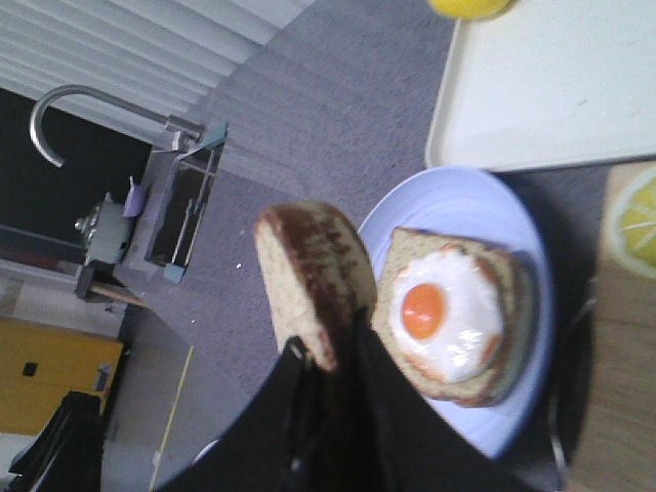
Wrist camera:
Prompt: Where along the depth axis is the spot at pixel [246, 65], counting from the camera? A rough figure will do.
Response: About 114cm

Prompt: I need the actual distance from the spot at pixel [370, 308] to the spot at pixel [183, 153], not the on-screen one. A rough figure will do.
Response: About 144cm

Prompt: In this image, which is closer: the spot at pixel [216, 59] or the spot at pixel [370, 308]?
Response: The spot at pixel [370, 308]

